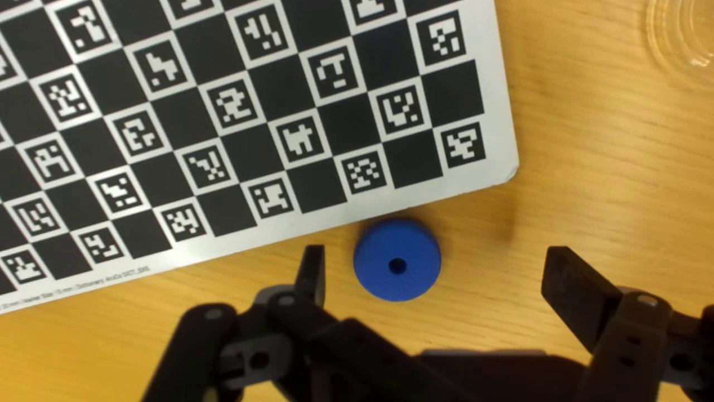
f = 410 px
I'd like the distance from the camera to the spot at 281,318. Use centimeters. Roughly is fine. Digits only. 11
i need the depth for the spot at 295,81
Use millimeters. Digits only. 150
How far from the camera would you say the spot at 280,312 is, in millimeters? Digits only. 109
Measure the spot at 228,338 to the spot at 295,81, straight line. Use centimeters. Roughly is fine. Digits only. 9
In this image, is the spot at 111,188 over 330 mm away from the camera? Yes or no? no
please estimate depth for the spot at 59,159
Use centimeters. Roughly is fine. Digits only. 16
